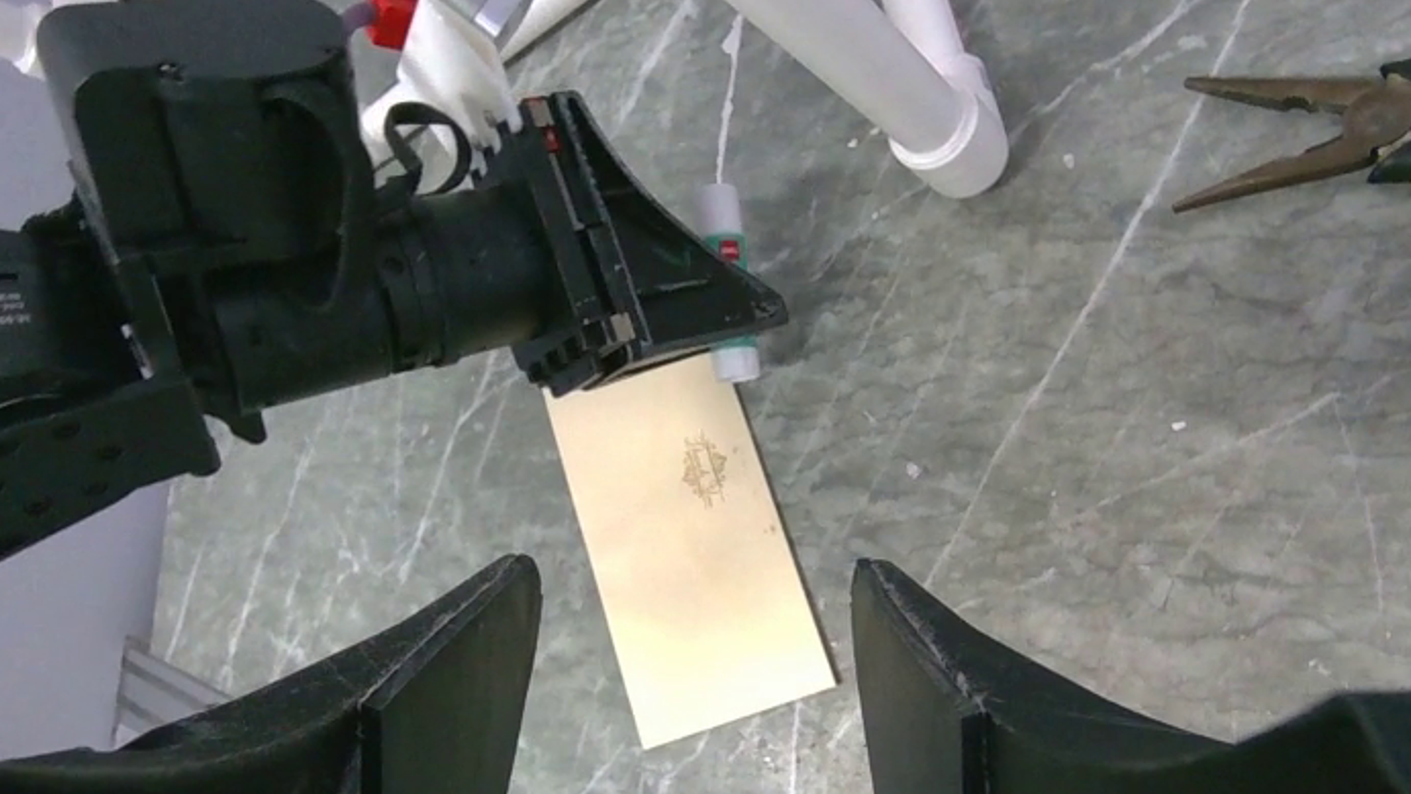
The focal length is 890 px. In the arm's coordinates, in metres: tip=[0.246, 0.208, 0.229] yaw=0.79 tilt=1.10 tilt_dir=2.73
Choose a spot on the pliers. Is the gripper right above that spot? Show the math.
Pliers: at (1409, 158)
Spot straight below the gripper: (1059, 569)
Gap right in the picture ≈ 0.112 m
Gap up in the picture ≈ 0.123 m
Picture right, in the arm's axes = (cos(yaw), sin(yaw)) = (cos(0.79), sin(0.79)) = (0.704, 0.710)
Picture up, in the arm's axes = (-sin(yaw), cos(yaw)) = (-0.710, 0.704)
Move = gap right * picture right + gap up * picture up = 0.112 * (0.704, 0.710) + 0.123 * (-0.710, 0.704) = (-0.008, 0.166) m
Goal = tip + move = (0.246, 0.208) + (-0.008, 0.166) = (0.238, 0.374) m
Length of the move = sqrt((-0.008)^2 + 0.166^2) = 0.166 m
Lined up (within 0.02 m)? 0.166 >= 0.02, so no
